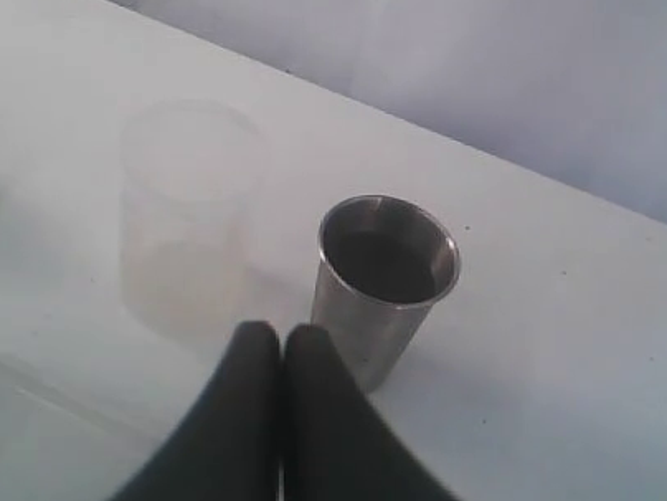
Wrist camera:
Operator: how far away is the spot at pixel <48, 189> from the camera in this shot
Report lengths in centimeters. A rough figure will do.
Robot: Roughly 65 cm from the viewpoint.
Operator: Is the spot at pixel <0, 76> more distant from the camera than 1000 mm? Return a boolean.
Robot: False
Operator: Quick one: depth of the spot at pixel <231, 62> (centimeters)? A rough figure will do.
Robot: The camera is 82 cm from the spot at pixel <231, 62>.
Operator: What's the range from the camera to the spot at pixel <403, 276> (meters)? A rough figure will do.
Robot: About 0.54 m.
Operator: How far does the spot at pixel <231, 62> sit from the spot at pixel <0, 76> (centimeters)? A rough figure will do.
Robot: Around 23 cm.
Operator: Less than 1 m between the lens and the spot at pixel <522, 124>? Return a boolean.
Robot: True
